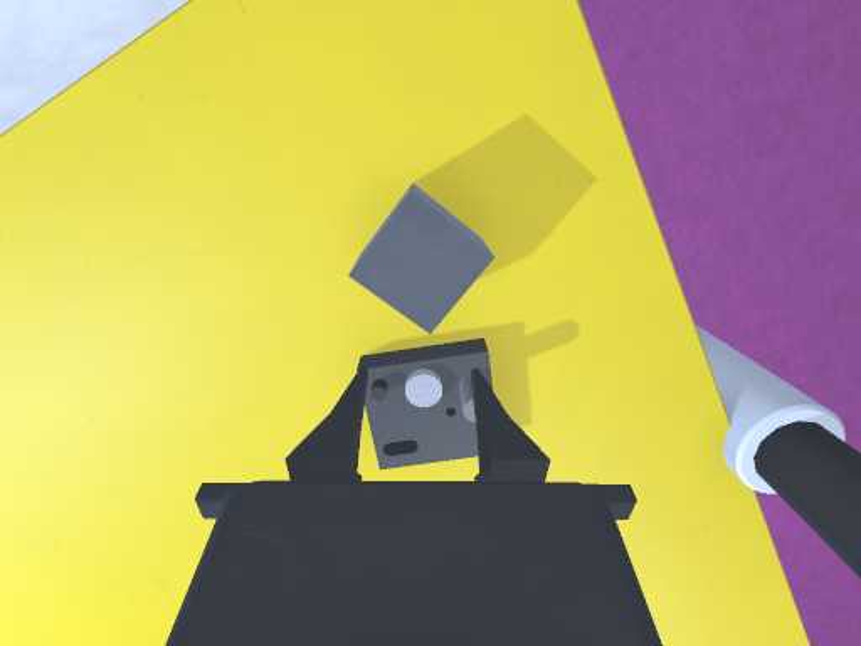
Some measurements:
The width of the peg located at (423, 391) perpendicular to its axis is 3 centimetres.
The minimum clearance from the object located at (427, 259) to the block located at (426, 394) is 4 centimetres.
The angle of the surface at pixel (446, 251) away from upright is 90°.
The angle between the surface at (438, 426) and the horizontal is 0°.
